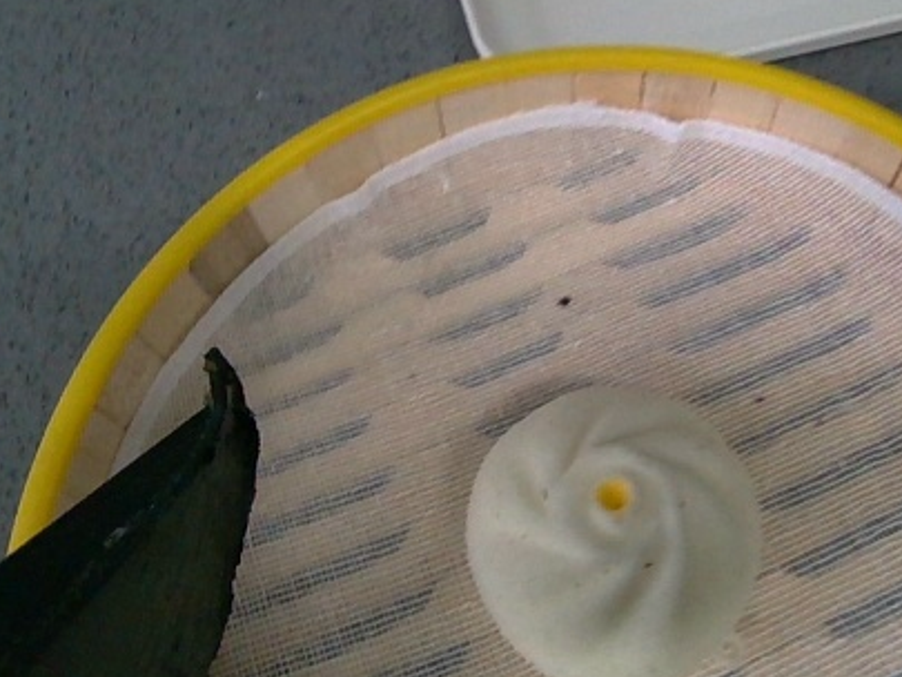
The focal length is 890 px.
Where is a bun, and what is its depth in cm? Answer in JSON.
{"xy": [613, 533], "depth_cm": 15.8}
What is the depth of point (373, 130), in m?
0.212
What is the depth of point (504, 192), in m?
0.233
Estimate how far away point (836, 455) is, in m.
0.197
